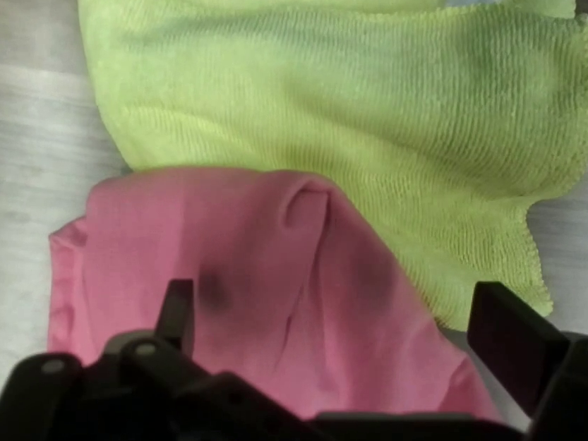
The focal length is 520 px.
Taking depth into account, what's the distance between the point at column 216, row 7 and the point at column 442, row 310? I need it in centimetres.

Around 15.3 centimetres, point to point.

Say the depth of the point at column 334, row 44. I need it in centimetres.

Depth: 18.2 centimetres.

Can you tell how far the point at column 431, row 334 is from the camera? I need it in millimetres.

I'd say 210 millimetres.

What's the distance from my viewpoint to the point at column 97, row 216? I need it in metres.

It's roughly 0.187 metres from the lens.

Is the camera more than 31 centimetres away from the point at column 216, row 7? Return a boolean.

False

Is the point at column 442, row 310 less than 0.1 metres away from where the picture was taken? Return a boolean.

False

